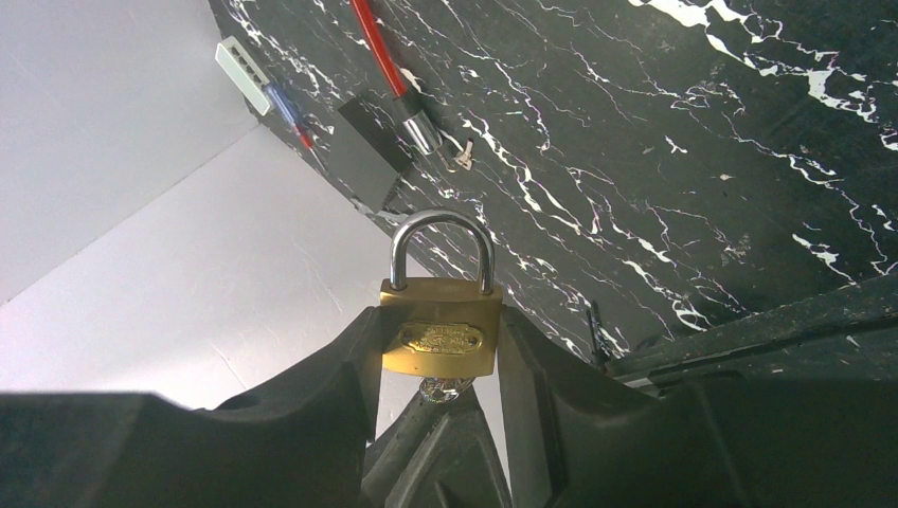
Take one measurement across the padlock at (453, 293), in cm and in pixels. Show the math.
True size ≈ 3.7 cm
Opposite edges: (381, 293), (502, 293)
Size in pixels = 502 − 381 = 121 px
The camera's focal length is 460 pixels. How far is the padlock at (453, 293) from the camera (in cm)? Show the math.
Depth = focal length × true size ÷ size in pixels = 460 × 3.7 ÷ 121 = 14.1 cm
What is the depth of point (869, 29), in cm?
18.7
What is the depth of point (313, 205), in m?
0.84
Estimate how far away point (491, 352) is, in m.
0.14
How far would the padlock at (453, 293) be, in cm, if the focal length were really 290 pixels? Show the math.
Depth = focal length × true size ÷ size in pixels = 290 × 3.7 ÷ 121 = 8.9 cm
